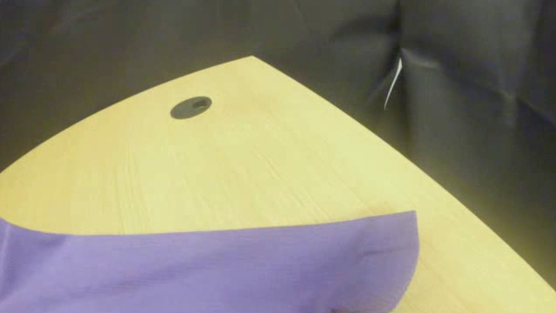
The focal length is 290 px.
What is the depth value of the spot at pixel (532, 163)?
30 centimetres.
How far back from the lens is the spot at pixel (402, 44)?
Roughly 46 centimetres.
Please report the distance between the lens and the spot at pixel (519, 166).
Roughly 33 centimetres.
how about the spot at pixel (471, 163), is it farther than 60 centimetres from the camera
No.
